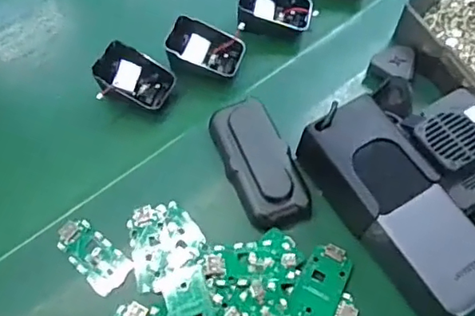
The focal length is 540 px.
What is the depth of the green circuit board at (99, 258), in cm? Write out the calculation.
Endpoints: (62, 226), (121, 285)
True size ~ 6.4 cm
Size in the image = sqrt((121 - 62)**2 + (285 - 226)**2) = 83 px
Distance from the camera = focal length * true size / size in the image = 540 * 6.4 / 83 = 41.6 cm
